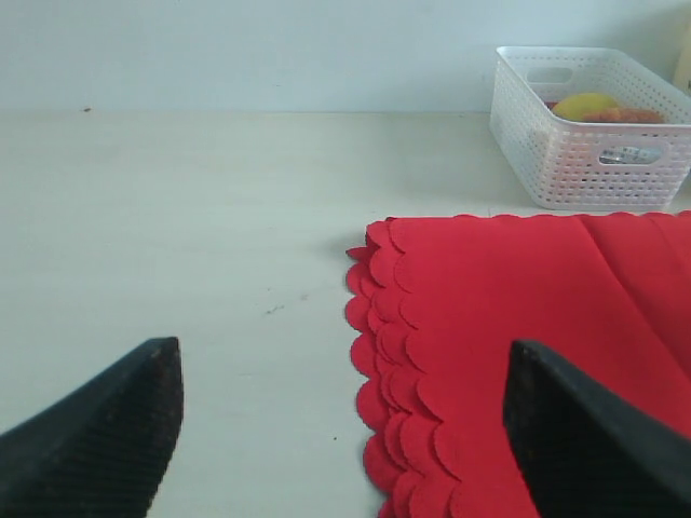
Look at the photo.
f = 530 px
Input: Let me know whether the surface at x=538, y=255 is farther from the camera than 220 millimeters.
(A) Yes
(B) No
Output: (A)
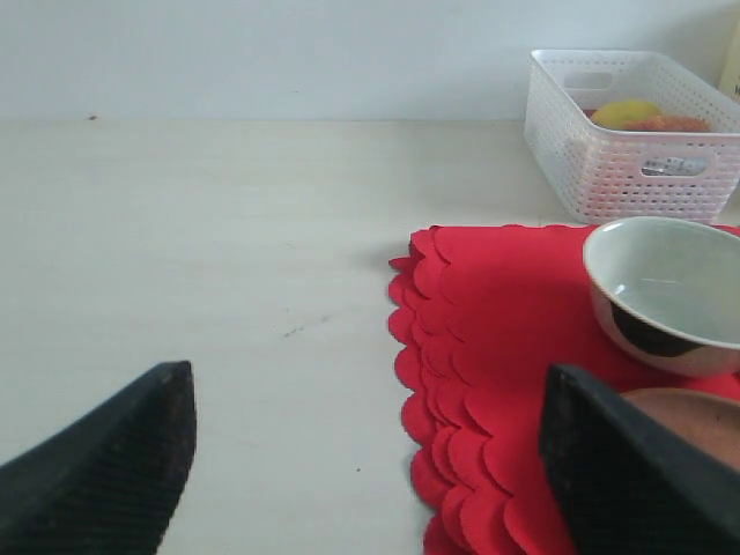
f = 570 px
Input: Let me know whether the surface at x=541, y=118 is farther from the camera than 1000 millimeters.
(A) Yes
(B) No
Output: (B)
